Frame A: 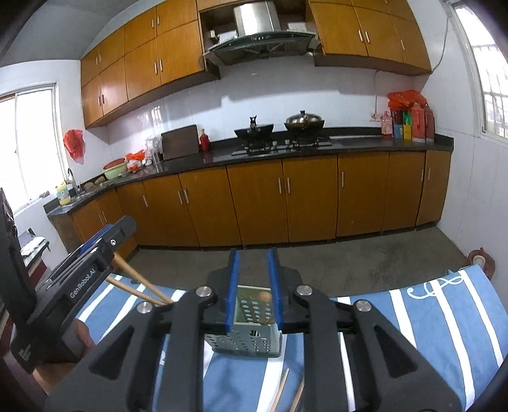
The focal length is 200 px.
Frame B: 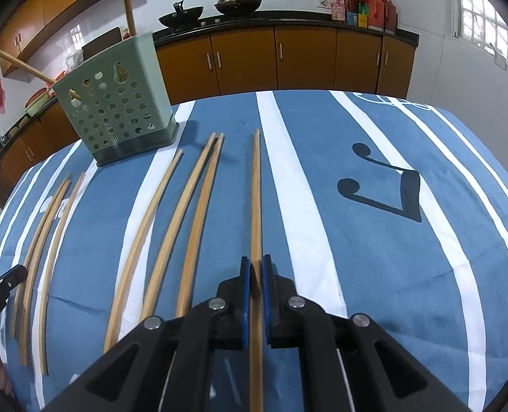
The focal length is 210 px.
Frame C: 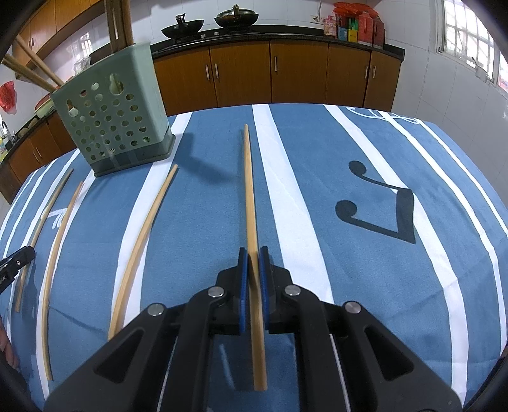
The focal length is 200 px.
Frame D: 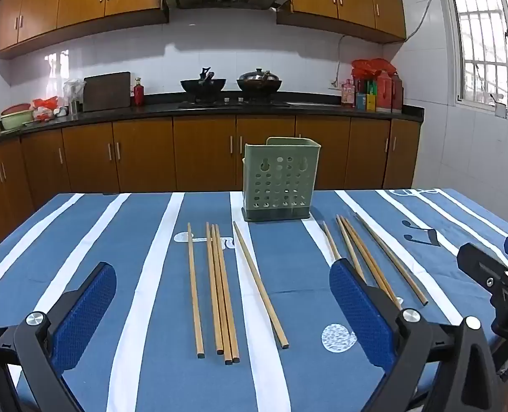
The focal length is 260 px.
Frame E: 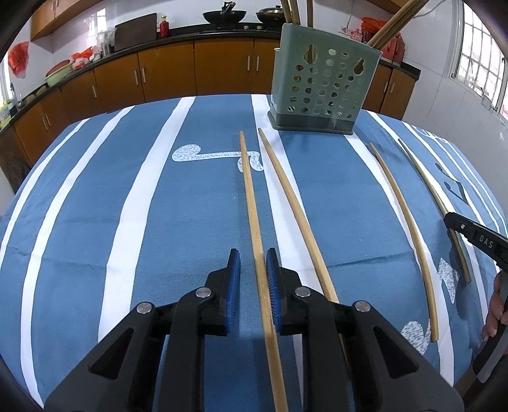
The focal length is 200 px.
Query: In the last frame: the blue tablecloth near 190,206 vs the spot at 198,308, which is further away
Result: blue tablecloth near 190,206
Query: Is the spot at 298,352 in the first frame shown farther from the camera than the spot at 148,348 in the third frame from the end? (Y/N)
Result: Y
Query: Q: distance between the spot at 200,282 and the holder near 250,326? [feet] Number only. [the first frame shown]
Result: 4
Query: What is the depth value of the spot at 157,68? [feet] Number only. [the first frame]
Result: 4
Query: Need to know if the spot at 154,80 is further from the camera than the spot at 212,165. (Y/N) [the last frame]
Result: Y
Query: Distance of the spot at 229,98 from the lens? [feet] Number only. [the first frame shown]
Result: 5
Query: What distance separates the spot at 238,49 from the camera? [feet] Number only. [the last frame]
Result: 3
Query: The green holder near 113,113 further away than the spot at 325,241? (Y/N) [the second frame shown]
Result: Y
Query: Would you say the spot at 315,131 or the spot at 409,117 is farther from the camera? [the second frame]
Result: spot at 409,117
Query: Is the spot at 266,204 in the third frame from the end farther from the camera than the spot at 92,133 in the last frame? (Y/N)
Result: N
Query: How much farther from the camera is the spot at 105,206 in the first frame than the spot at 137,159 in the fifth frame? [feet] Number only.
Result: 4
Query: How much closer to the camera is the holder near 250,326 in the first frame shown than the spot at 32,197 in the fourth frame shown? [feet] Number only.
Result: 4
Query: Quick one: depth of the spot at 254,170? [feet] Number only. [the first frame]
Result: 4
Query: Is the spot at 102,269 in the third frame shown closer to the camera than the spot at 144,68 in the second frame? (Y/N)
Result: Y
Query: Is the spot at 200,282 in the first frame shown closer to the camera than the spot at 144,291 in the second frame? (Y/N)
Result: N
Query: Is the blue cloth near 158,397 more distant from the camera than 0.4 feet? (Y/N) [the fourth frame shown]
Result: Y
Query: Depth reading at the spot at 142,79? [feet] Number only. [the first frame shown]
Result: 4
